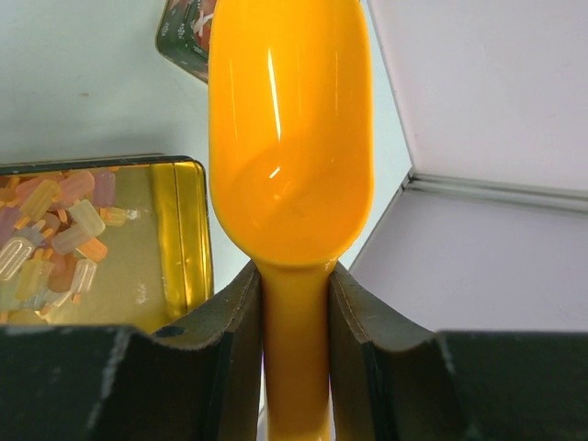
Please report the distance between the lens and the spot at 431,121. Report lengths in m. 0.609
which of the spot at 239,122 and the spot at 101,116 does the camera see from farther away spot at 101,116
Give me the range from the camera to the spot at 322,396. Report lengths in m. 0.116
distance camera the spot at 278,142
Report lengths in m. 0.117
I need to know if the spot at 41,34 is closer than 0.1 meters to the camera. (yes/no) no
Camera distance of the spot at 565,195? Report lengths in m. 0.560
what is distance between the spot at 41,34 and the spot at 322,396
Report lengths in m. 0.282
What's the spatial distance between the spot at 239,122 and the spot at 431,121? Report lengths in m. 0.568
